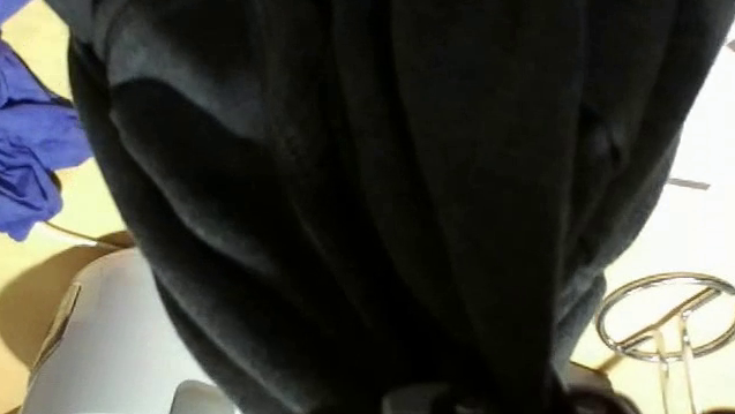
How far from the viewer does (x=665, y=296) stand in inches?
31.90

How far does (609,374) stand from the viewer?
3.008 ft

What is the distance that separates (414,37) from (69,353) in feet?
2.155

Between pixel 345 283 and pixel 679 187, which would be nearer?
pixel 345 283

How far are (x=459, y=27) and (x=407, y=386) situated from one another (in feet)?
0.210

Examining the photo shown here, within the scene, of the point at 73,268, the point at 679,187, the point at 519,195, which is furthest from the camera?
the point at 73,268

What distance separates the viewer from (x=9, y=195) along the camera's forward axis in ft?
2.208

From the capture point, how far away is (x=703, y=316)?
0.829 metres

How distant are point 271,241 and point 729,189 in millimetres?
599

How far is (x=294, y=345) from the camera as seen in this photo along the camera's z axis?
159mm

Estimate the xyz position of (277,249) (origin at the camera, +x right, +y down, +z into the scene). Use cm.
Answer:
(-1.8, 0.8, 16.3)

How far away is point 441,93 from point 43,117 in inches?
22.29

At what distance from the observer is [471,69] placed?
5.96 inches

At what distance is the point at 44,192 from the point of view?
2.281 ft

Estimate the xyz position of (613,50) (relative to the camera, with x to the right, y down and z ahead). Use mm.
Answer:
(45, -28, 160)

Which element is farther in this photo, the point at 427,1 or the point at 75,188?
the point at 75,188

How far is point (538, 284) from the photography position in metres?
0.140
